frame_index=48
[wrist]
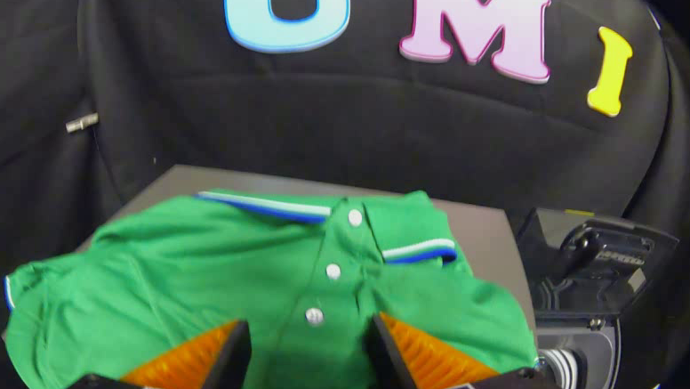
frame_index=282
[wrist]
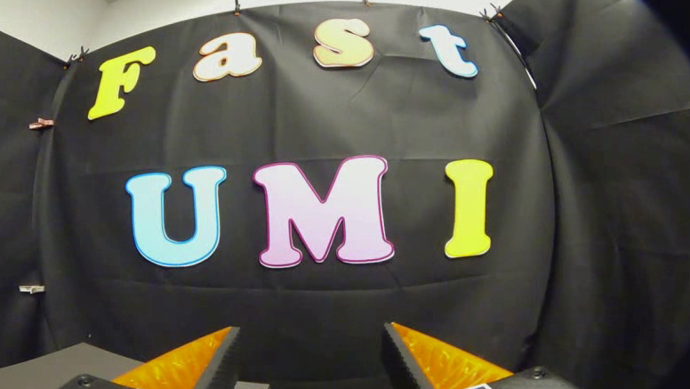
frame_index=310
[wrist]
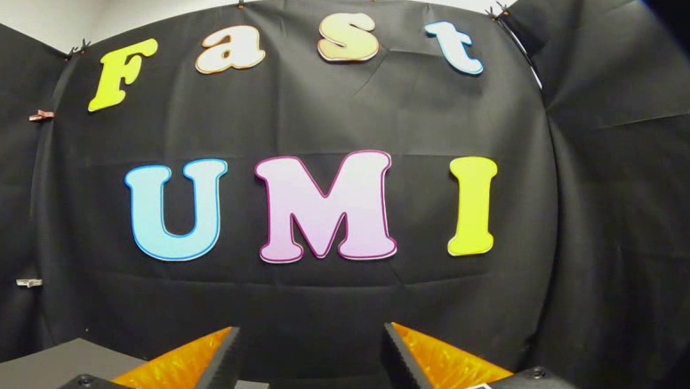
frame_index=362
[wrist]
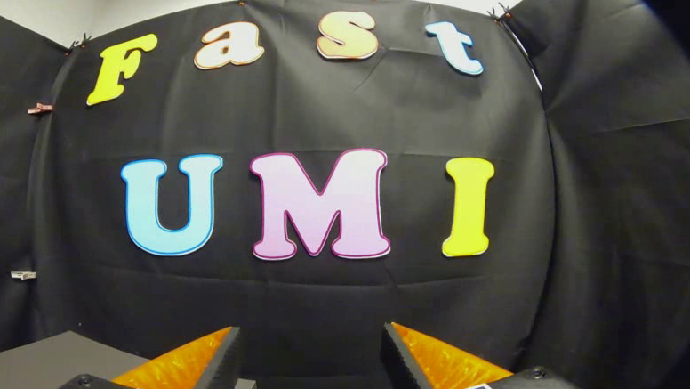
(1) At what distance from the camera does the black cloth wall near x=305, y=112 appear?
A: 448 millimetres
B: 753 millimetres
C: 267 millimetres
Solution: B
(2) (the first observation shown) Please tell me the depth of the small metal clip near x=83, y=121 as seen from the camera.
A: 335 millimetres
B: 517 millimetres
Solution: B
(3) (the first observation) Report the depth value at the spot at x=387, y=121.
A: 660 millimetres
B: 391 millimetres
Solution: A
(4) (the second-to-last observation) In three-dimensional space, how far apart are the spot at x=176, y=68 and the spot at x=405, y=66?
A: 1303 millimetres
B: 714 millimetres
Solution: B
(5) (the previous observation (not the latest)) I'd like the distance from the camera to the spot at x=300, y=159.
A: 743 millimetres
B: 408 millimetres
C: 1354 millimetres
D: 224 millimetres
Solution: A
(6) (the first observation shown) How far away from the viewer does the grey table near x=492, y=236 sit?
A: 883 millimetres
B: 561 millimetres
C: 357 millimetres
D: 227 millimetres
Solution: D
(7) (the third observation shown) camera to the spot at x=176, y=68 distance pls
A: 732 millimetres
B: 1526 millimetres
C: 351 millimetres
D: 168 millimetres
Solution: A
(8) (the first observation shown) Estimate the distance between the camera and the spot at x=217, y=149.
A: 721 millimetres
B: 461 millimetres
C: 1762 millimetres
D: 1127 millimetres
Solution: A
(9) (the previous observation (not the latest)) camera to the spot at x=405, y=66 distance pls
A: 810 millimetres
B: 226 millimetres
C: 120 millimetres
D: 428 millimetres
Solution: A
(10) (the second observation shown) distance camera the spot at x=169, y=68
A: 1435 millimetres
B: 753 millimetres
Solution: B
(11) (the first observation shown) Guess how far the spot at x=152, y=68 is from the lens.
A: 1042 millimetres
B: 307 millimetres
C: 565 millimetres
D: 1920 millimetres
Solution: C
